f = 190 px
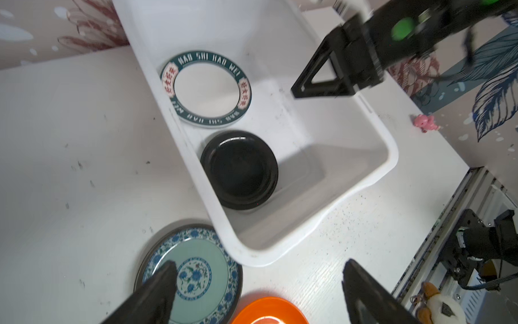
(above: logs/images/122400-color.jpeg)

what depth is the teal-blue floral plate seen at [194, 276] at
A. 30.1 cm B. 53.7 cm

A

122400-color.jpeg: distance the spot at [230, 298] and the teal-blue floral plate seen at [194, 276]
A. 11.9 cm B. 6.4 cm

B

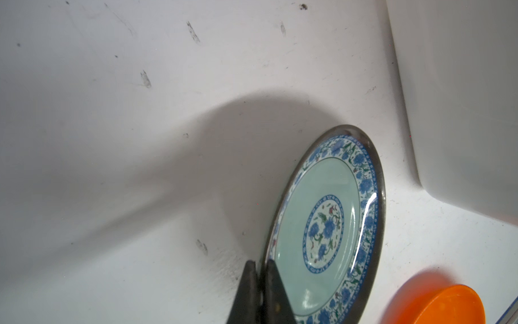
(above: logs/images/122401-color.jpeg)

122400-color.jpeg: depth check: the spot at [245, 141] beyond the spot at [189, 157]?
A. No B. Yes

B

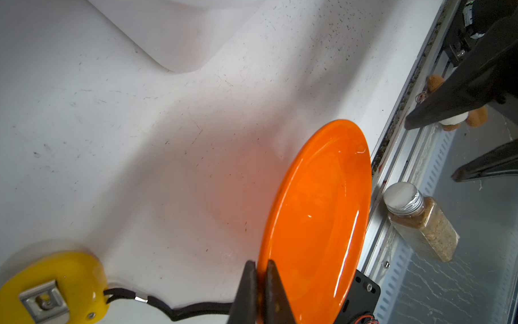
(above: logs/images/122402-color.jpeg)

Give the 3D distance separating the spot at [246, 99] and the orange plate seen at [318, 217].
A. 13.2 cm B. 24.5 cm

A

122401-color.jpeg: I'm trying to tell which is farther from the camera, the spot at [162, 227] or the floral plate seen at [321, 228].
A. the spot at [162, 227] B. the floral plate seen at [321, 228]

B

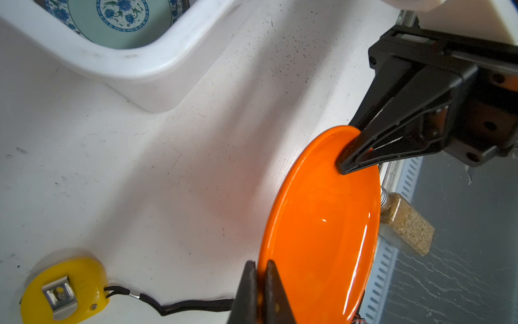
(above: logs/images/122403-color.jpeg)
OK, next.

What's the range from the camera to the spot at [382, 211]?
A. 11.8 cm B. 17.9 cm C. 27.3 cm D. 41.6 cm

C

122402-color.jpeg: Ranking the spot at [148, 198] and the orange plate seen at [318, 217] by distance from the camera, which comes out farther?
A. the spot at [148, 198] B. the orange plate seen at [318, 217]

A

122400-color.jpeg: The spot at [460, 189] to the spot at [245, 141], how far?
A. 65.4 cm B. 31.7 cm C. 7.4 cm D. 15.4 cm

A

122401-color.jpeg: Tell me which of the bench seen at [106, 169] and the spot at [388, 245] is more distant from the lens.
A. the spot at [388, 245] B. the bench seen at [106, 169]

A

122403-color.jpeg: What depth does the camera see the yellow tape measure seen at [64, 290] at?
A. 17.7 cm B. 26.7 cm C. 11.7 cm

A

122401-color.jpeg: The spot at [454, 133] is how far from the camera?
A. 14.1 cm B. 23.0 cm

A

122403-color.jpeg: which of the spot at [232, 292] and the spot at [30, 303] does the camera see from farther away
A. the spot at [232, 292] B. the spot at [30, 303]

A

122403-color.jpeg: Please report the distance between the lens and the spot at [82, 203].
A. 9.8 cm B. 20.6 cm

B

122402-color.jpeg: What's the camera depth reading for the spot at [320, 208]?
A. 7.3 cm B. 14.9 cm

B

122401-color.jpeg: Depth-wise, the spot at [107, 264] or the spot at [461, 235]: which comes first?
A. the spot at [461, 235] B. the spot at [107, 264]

B

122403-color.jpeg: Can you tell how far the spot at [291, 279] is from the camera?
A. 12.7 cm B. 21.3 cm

A

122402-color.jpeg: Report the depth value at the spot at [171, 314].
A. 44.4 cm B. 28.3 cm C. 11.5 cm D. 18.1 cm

D

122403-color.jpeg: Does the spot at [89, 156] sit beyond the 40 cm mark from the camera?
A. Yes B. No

B

